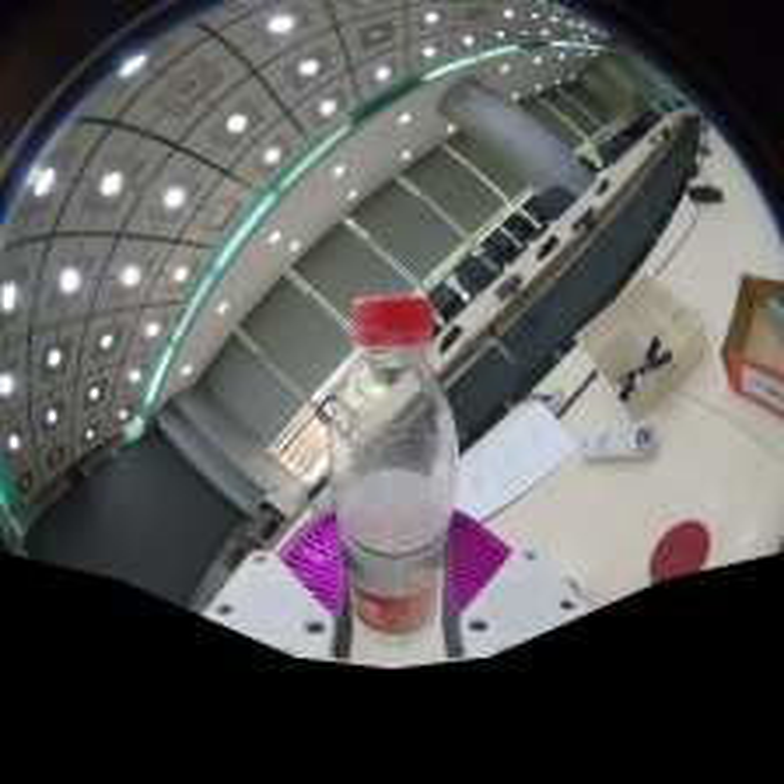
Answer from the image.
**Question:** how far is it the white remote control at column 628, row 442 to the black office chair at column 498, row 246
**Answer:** Best guess: 533.4 centimeters.

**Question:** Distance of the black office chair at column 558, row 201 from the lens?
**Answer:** Maybe 238.7 centimeters.

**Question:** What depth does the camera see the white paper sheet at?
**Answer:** Roughly 55.9 centimeters from the viewpoint.

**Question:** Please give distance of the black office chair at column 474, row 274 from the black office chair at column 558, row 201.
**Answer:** They're about 226.6 centimeters apart.

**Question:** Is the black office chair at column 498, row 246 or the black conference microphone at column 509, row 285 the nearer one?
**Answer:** Going with the black conference microphone.

